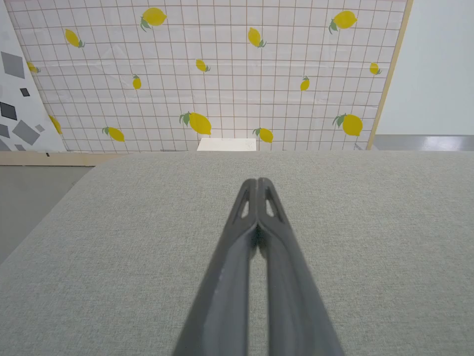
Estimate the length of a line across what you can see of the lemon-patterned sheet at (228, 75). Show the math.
Actual size: about 125.4 cm
Edge pixels: (33, 75), (386, 75)
Apparent size = 386 - 33 = 353 px
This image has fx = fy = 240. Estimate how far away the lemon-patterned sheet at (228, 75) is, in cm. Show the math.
Depth = focal length * actual size / apparent size = 240 * 125.4 / 353 = 85.3 cm
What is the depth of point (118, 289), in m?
0.23
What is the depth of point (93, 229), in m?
0.30
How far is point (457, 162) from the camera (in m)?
0.42
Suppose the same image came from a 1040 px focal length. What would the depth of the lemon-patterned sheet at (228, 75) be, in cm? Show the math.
Depth = focal length * actual size / apparent size = 1040 * 125.4 / 353 = 369.5 cm
